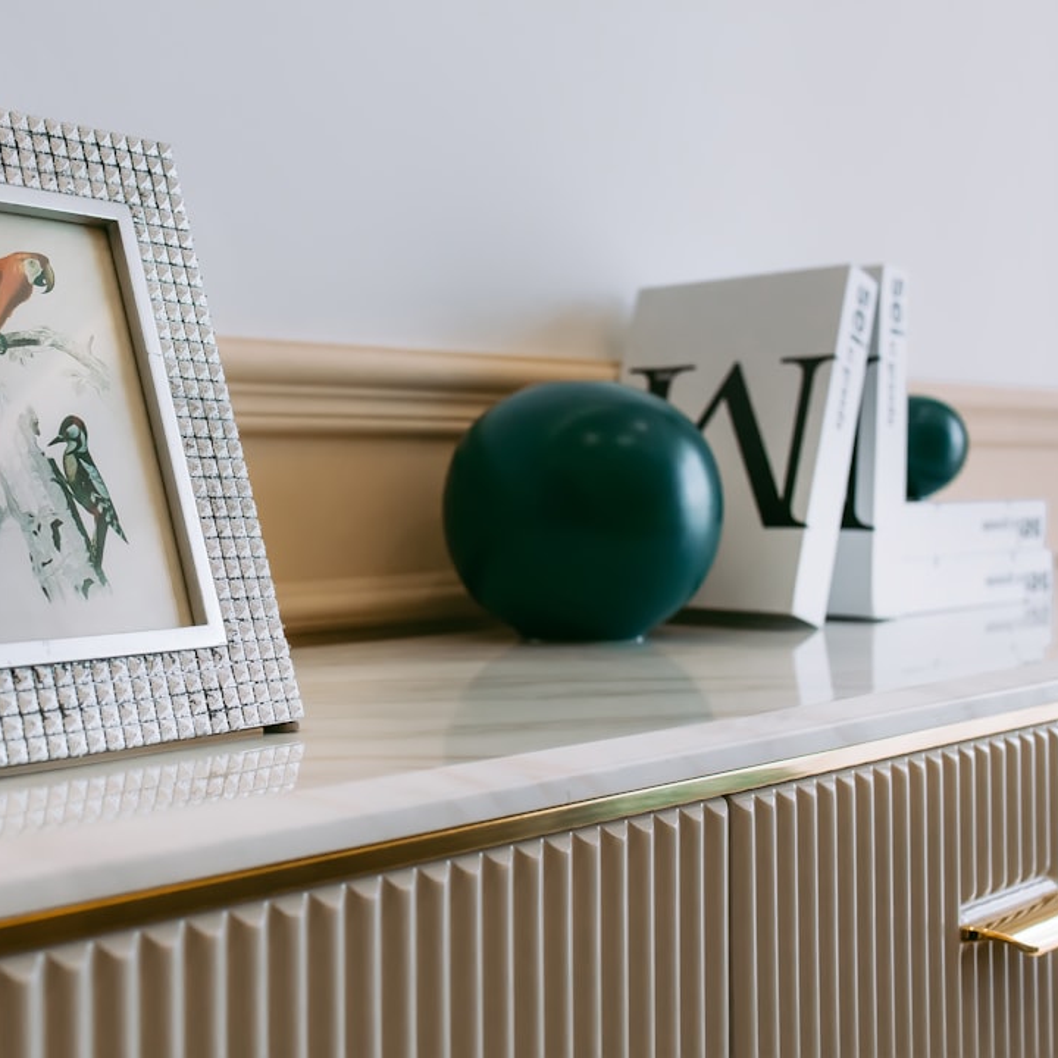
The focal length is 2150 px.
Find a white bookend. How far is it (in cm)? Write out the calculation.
Location: (764, 418)
Endpoints: (748, 278), (786, 614)
Size in pixels = √((786 − 748)² + (614 − 278)²) = 338 px
Actual size ≈ 19.0 cm
Distance from the camera = focal length × actual size ÷ size in pixels = 2150 × 19.0 ÷ 338 = 120.9 cm
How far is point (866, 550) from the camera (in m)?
1.23
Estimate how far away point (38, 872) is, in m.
0.61
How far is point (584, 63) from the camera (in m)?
1.33
